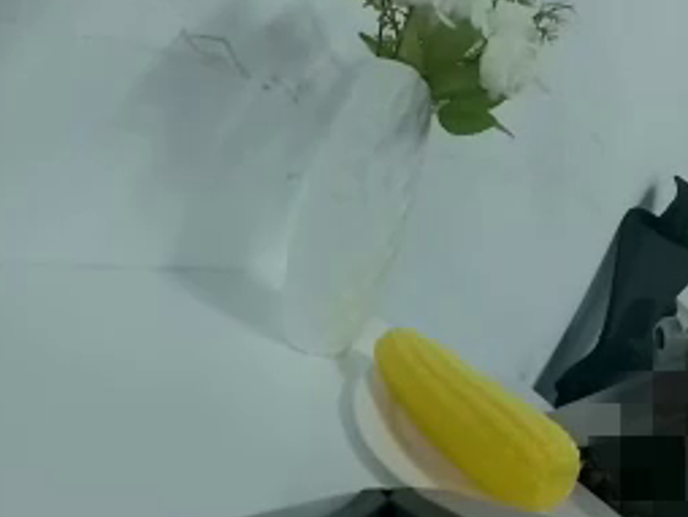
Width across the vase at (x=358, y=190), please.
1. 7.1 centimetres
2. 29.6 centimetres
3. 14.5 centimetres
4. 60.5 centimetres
1
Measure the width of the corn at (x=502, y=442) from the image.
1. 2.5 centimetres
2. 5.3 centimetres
2
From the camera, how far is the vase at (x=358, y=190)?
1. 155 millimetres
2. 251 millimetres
2
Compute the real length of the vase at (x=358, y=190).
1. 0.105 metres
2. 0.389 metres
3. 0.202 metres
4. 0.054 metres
3
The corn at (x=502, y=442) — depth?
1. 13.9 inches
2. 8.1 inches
2
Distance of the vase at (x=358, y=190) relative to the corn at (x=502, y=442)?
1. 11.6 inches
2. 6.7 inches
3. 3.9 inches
2
